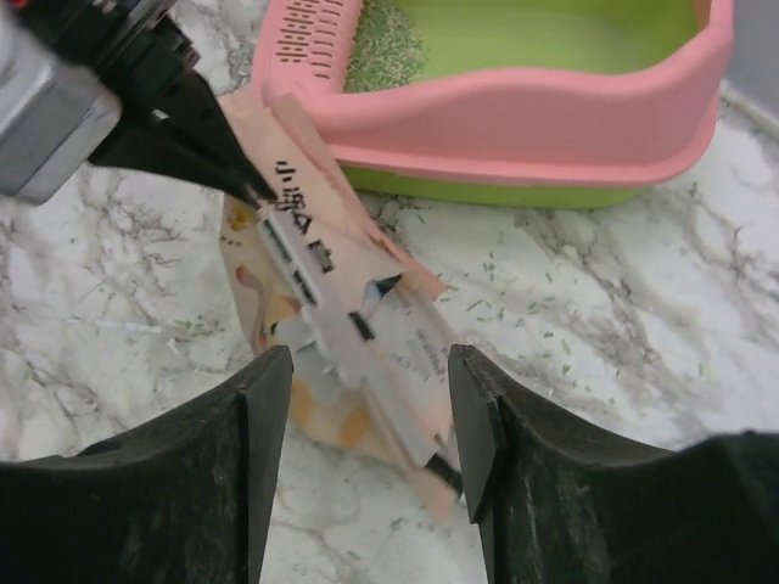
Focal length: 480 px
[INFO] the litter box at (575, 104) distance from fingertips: 234 mm
